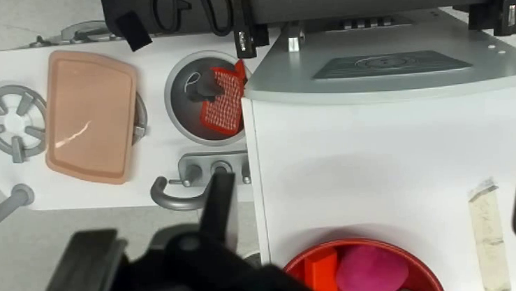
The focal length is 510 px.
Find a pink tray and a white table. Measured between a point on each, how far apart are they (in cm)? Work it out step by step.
Pink tray: at (91, 116), depth: about 86.3 cm
White table: at (153, 68), depth: about 85.1 cm
Gap in the image plane: about 13.3 cm
Depth gap = 86.3 - 85.1 = 1.2 cm
Straight-line distance = sqrt(gap in the image plane^2 + depth gap^2) = sqrt(13.3^2 + 1.2^2) = 13.4 cm
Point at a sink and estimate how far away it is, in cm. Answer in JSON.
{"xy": [182, 112], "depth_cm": 88.3}
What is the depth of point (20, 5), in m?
1.290
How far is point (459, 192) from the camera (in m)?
0.463
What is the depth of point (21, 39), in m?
1.320
